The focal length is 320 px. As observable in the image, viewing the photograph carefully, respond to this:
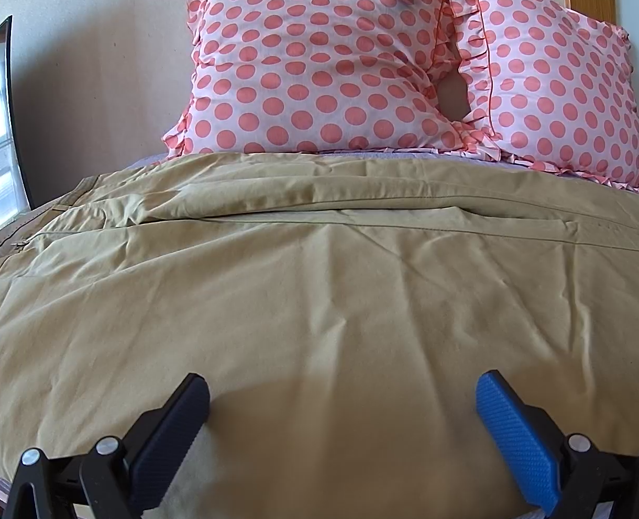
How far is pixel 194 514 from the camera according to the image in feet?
0.230

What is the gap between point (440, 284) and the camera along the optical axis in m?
0.162

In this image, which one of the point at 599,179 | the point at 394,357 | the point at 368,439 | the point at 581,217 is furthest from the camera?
the point at 599,179

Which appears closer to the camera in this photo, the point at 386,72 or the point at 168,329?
the point at 168,329

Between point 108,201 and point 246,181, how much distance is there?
15.0 centimetres

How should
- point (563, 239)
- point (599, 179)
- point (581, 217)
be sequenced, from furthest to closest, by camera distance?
point (599, 179) → point (581, 217) → point (563, 239)

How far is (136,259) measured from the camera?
19.2 cm

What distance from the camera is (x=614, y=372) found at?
97 millimetres

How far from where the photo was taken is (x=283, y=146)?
0.407m

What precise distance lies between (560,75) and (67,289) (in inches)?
24.98

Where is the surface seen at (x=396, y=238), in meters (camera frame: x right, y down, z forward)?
(0.049, -0.014, 0.203)

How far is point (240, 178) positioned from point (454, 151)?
0.306 m

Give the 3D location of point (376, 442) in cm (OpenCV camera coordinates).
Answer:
(1.8, 5.9, 9.2)

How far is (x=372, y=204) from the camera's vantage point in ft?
0.761

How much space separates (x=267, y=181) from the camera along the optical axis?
0.235 metres

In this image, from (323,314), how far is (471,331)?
0.225 ft

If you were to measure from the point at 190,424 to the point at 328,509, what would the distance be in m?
0.051

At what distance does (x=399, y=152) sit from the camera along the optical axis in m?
0.428

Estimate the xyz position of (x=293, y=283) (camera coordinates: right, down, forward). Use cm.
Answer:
(-1.4, 1.2, 16.8)

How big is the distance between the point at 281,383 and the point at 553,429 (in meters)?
0.095

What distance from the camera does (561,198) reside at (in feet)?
0.799

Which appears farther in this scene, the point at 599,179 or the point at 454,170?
the point at 599,179

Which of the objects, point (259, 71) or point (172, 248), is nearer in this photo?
point (172, 248)
